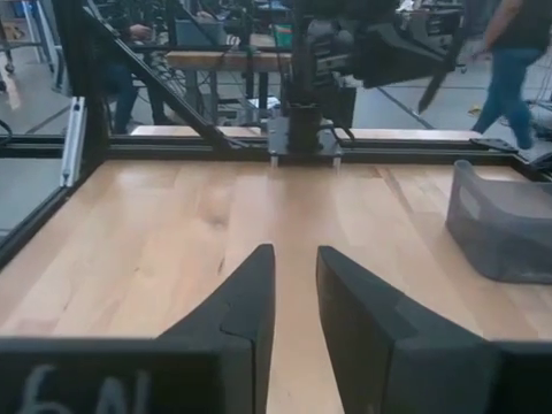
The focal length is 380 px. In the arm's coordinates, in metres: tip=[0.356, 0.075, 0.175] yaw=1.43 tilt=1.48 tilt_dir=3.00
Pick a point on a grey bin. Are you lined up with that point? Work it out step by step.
Grey bin: pixel (539, 231)
Spot straight below the gripper: below the image
Gap right in the image ≈ 0.253 m
Gap up in the image ≈ 0.214 m
Image right, in the arm's axes = (cos(yaw), sin(yaw)) = (cos(1.43), sin(1.43)) = (0.140, 0.990)
Image up, in the arm's axes = (-sin(yaw), cos(yaw)) = (-0.990, 0.140)
Move = gap right · image right + gap up · image up = 0.253 · (0.140, 0.990) + 0.214 · (-0.990, 0.140) = (-0.176, 0.280) m
Goal = tip + move = (0.356, 0.075) + (-0.176, 0.280) = (0.180, 0.355) m
Length of the move = √((-0.176)² + 0.280²) = 0.331 m
Lined up (within 0.02 m)? 0.331 ≥ 0.02, so no
